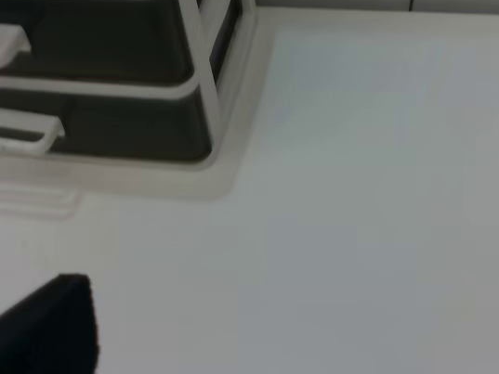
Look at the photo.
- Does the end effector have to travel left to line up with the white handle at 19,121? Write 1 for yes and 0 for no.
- 1
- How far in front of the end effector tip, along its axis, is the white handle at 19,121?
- Around 0.33 meters to go.
